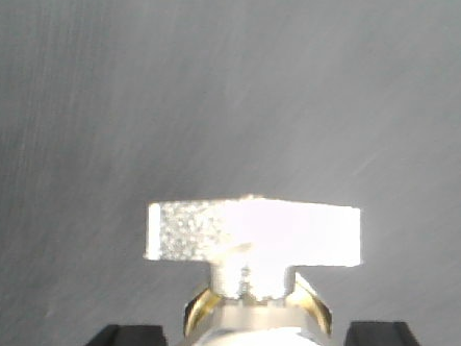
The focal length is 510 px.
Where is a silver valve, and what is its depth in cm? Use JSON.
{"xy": [254, 235], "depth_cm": 10.4}
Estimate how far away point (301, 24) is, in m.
0.248
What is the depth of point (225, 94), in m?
0.265
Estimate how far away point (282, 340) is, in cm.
9.6
